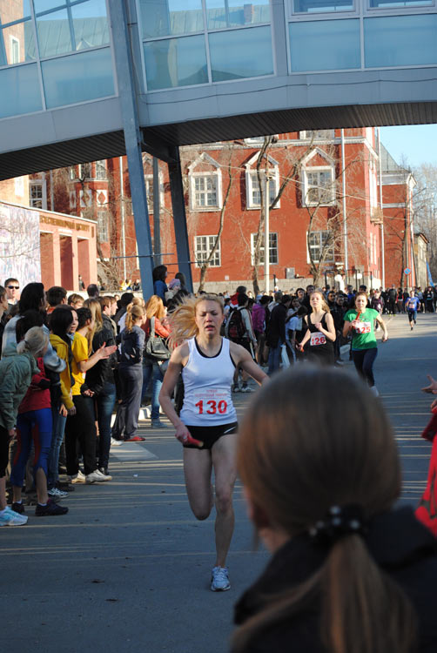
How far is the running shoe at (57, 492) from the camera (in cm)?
944.5
